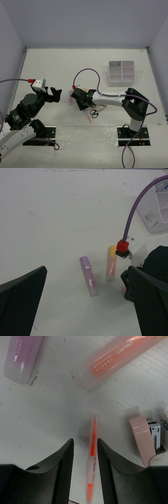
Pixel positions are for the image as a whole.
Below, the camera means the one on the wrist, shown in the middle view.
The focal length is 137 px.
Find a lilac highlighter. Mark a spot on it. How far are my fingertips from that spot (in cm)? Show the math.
Where the fingertips would meet: pixel (85, 275), depth ≈ 14.8 cm
Lilac highlighter: pixel (89, 275), depth ≈ 38.9 cm
Forward = object depth - fingertip depth = 38.9 - 14.8 = 24.1 cm
Right of the fingertips ≈ -0.1 cm
Down from the fingertips ≈ 4.1 cm
Total distance = √(forward² + right² + down²) = √(24.1² + (-0.1)² + 4.1²) = 24.4 cm
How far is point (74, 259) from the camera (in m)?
0.41
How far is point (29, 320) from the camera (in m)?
0.11
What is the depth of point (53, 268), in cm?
38.7
